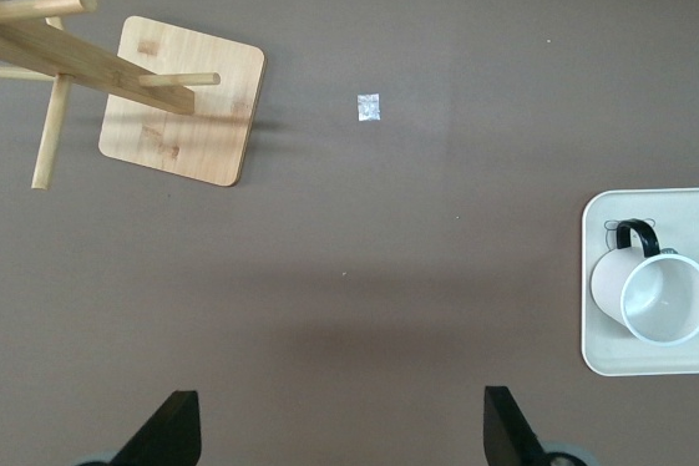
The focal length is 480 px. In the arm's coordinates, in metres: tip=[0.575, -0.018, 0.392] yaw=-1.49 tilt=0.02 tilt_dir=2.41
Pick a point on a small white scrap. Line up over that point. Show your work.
Small white scrap: at (366, 102)
Spot straight below the gripper: (370, 237)
Offset right in the image ≈ -0.003 m
Offset up in the image ≈ 0.153 m
Image right, in the arm's axes = (cos(yaw), sin(yaw)) = (cos(-1.49), sin(-1.49)) = (0.081, -0.997)
Image up, in the arm's axes = (-sin(yaw), cos(yaw)) = (0.997, 0.081)
Move = offset right · image right + offset up · image up = -0.003 · (0.081, -0.997) + 0.153 · (0.997, 0.081) = (0.152, 0.015) m
Goal = tip + move = (0.575, -0.018) + (0.152, 0.015) = (0.727, -0.003) m
Length of the move = √(0.152² + 0.015²) = 0.153 m
Lined up already (within 0.02 m)? 0.153 ≥ 0.02, so no
